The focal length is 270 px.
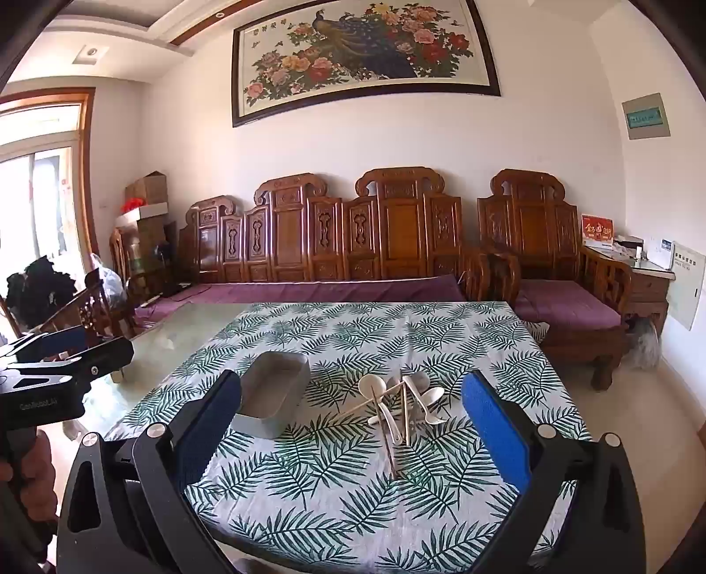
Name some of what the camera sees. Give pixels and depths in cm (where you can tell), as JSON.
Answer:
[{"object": "grey rectangular box", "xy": [274, 399]}, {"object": "leaf-patterned tablecloth", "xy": [344, 485], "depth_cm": 32.2}]

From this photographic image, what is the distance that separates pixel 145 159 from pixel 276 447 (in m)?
2.767

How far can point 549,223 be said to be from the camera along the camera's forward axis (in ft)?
4.081

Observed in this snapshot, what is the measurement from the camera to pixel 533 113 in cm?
109.1

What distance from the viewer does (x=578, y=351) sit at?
32.12 inches

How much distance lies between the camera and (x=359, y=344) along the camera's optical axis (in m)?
0.694

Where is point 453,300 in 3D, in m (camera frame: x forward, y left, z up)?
(1.162, -0.457, -0.009)

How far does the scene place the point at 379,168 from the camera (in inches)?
56.94

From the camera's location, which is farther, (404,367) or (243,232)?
(243,232)

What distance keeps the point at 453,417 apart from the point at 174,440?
462 millimetres

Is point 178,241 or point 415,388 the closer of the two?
point 415,388

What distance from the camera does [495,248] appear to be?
46.12 inches

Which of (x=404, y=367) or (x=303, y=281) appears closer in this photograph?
(x=404, y=367)

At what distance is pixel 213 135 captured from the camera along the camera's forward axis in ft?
5.218

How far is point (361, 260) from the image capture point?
156.0cm

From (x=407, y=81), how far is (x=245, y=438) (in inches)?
71.08

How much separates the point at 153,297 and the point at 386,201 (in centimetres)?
171.7

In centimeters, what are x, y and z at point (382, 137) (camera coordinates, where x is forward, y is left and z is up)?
(140.0, -18.5, 94.7)
